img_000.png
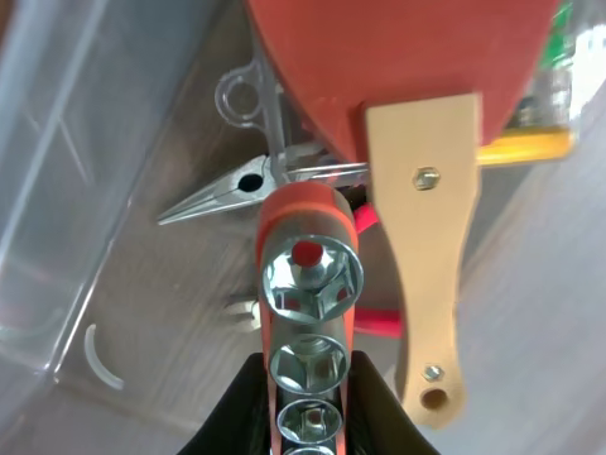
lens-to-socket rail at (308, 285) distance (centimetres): 7
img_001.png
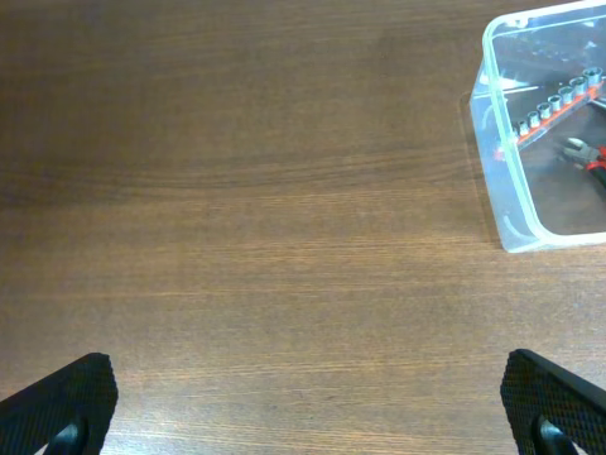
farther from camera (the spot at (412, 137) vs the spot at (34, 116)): spot at (34, 116)
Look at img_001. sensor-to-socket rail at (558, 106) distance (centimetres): 38
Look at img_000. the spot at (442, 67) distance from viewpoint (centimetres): 12
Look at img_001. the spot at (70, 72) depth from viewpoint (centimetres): 49
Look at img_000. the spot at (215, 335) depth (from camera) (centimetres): 21
